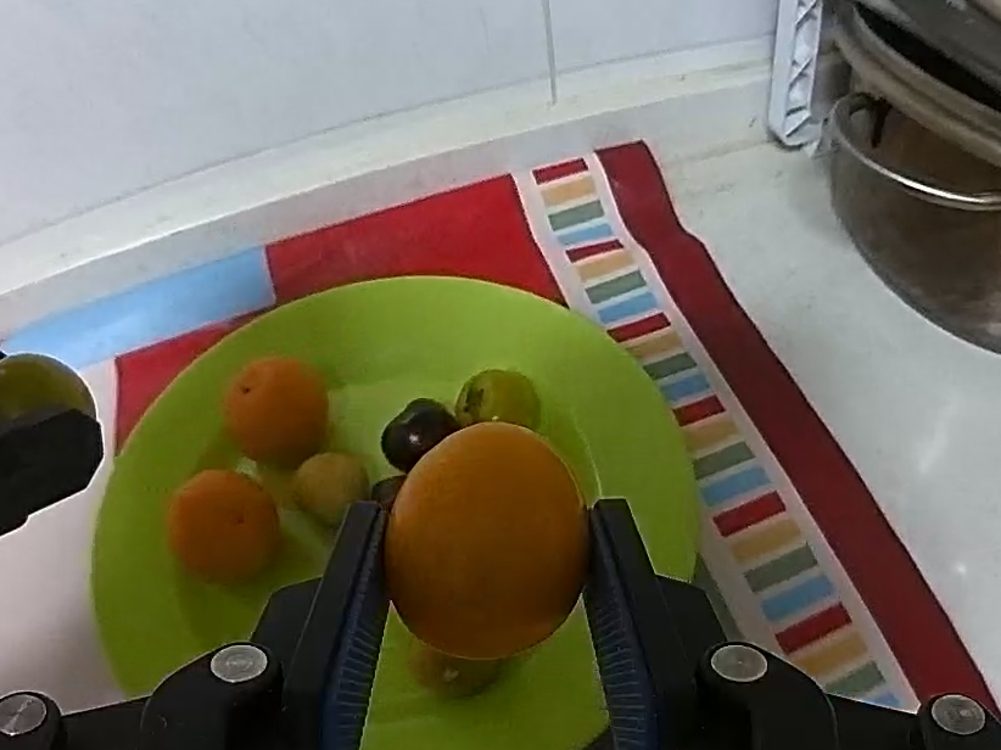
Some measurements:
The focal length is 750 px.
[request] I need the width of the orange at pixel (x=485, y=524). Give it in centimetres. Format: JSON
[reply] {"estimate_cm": 3.1}
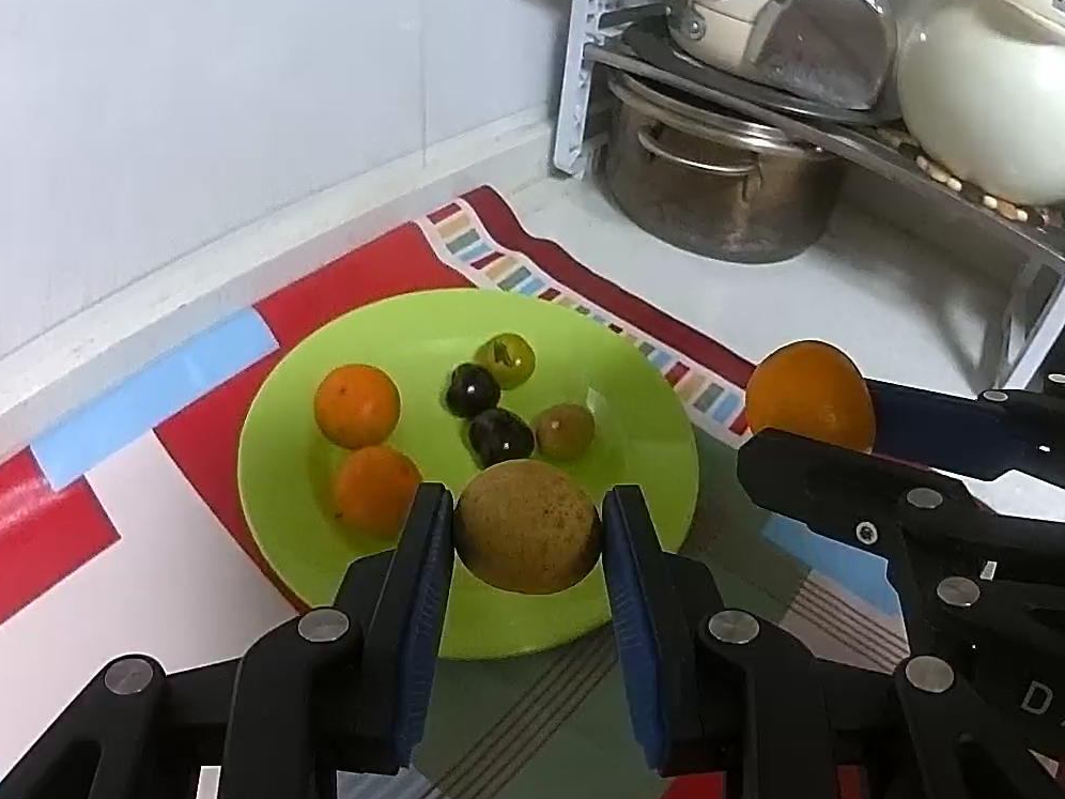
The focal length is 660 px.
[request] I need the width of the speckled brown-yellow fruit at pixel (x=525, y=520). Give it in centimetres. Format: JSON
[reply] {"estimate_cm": 2.4}
